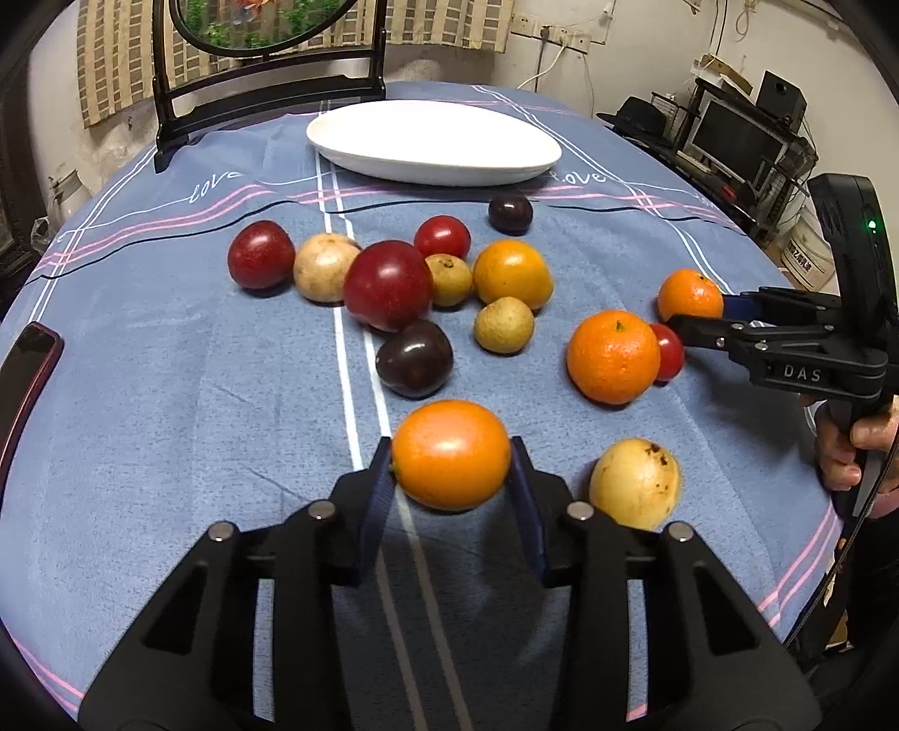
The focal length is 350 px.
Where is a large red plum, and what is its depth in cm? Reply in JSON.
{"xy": [388, 284], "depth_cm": 13.6}
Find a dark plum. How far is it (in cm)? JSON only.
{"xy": [414, 358], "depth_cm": 13.0}
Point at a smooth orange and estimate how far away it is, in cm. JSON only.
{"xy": [450, 454], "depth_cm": 9.7}
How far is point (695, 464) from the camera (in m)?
0.131
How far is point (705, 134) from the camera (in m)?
0.954
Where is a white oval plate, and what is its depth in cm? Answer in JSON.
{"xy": [432, 143], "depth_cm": 31.5}
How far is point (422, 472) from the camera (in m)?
0.097
